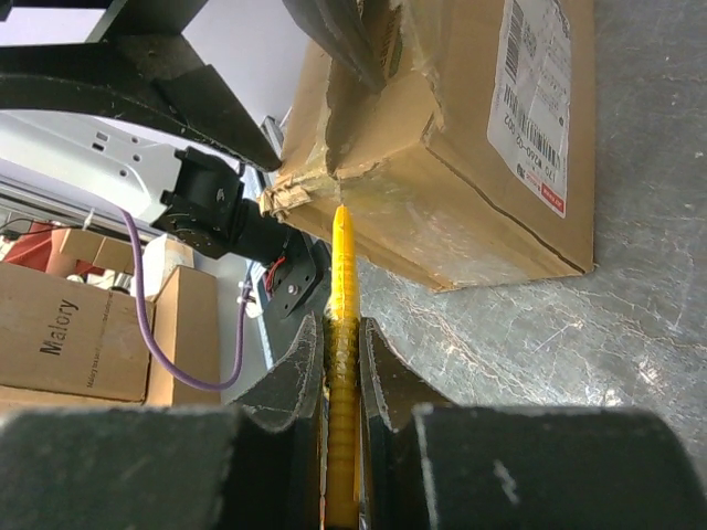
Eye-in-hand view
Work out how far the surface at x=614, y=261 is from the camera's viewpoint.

21.6 cm.

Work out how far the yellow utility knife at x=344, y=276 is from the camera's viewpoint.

14.9 cm.

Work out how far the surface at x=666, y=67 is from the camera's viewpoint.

22.5 cm.

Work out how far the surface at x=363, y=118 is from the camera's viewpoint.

18.4 cm.

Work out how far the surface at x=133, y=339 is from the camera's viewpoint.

58.3 cm.

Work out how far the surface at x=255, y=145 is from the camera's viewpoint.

21.9 cm.

